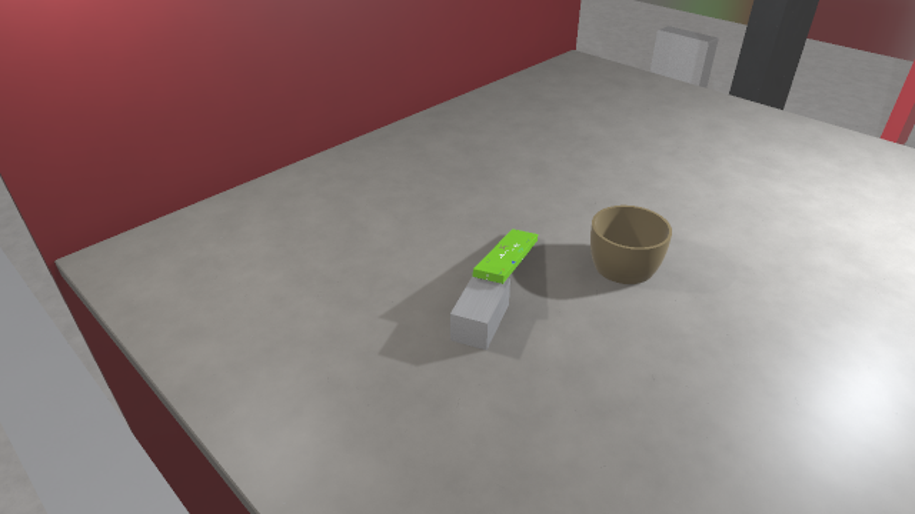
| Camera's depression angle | 37 degrees |
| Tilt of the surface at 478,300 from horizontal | 0 degrees |
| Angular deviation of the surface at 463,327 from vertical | 0 degrees |
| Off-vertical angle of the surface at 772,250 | 90 degrees |
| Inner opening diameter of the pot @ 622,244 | 101 mm |
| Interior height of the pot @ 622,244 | 65 mm |
